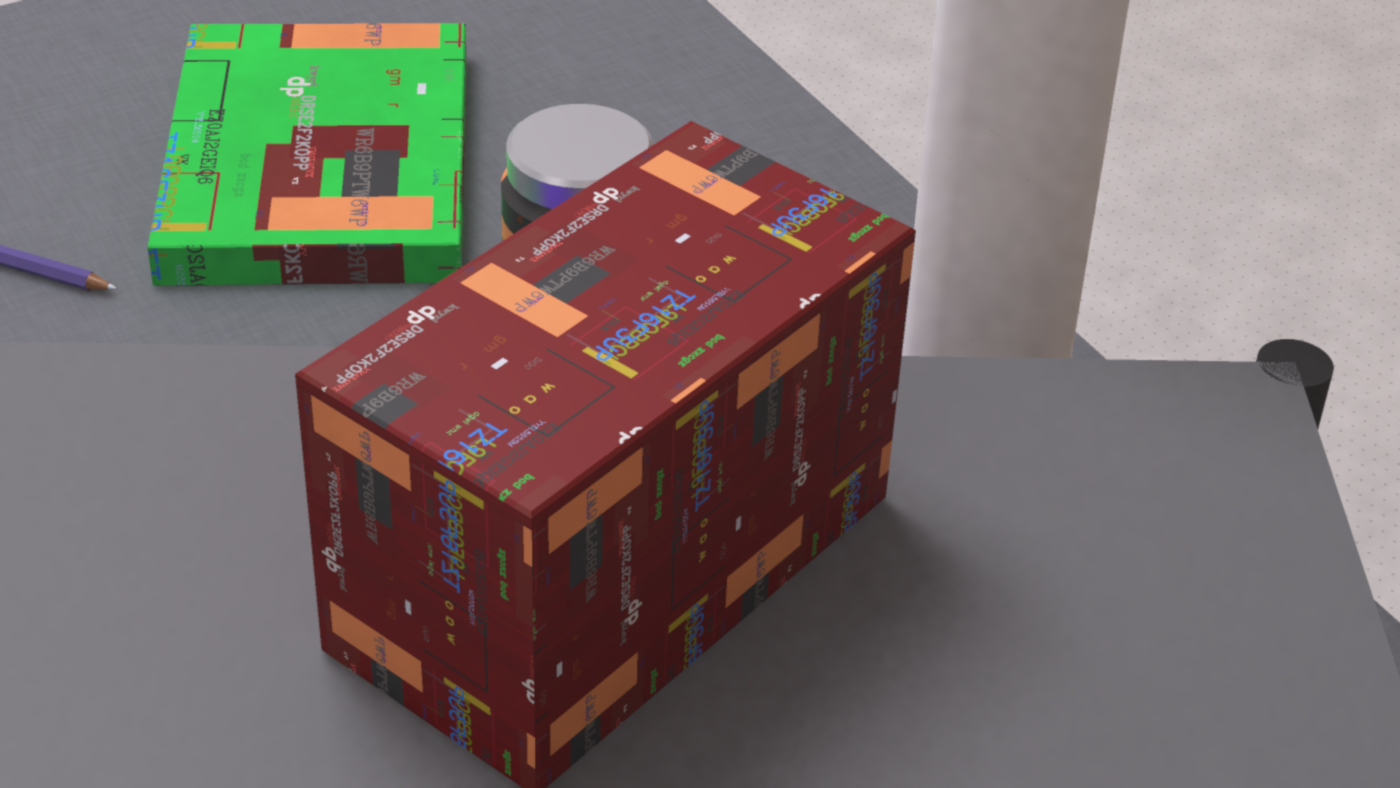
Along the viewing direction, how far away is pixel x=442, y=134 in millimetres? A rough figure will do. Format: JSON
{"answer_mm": 1118}
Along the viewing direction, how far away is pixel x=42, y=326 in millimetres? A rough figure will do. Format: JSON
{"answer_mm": 1033}
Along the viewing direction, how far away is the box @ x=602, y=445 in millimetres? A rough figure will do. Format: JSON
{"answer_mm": 448}
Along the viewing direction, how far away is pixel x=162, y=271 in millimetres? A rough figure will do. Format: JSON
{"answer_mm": 1052}
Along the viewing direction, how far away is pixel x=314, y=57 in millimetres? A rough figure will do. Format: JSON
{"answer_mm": 1166}
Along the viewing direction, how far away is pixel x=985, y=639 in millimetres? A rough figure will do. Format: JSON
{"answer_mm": 522}
